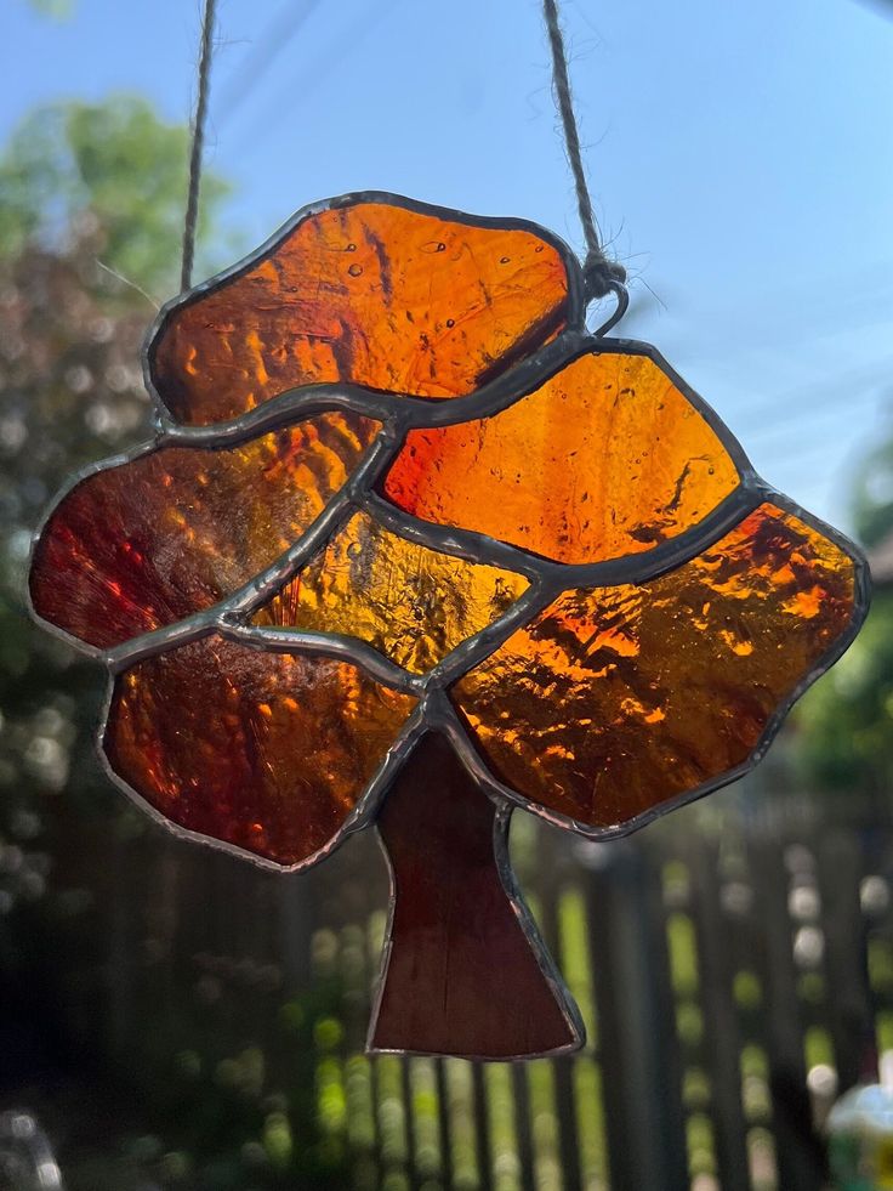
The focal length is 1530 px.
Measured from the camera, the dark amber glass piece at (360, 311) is 27 cm away.
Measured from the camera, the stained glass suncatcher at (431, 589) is 27 cm away.
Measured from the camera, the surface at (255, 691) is 28 cm away.
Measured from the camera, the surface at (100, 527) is 29 cm away.
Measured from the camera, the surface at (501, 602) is 26 cm away.
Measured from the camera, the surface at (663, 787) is 26 cm away.
